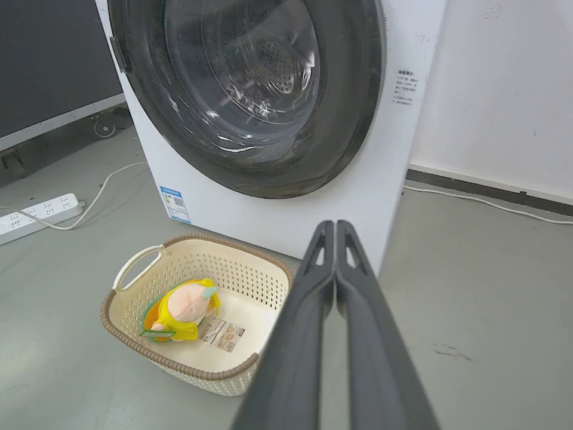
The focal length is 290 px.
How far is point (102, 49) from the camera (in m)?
1.098
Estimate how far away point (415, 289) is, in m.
0.725
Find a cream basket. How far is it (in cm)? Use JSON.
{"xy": [250, 276], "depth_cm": 62.7}
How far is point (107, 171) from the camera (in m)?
1.073
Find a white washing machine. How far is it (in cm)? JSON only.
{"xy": [274, 84], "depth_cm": 53.0}
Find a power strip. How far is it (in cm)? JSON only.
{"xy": [55, 211], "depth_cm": 84.6}
